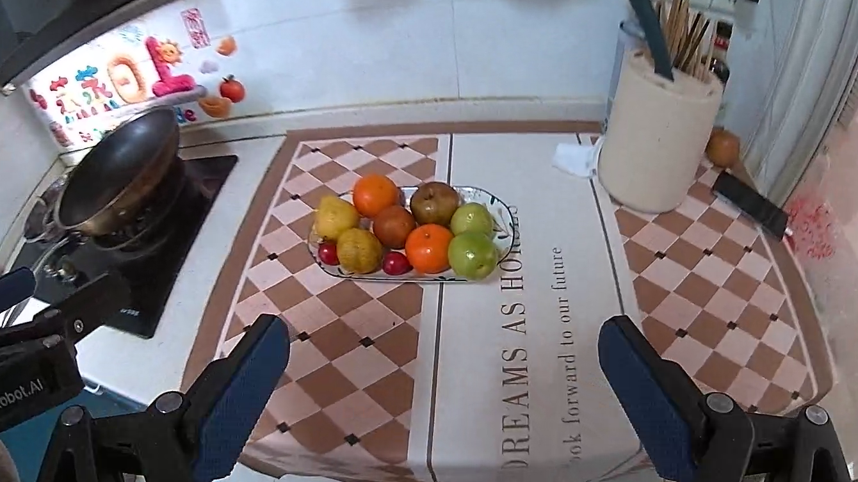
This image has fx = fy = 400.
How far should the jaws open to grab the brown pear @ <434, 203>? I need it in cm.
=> I'd estimate 6.6 centimeters.
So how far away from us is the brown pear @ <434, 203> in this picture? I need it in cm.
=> Roughly 50.4 centimeters.
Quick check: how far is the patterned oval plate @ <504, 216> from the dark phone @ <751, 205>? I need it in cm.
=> Looks like 43.8 centimeters.
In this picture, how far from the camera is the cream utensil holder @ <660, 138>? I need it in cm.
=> Approximately 45.2 centimeters.
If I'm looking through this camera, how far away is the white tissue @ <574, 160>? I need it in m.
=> The depth is 0.617 meters.
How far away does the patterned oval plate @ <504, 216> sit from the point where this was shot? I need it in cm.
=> The camera is 53.1 centimeters from the patterned oval plate @ <504, 216>.
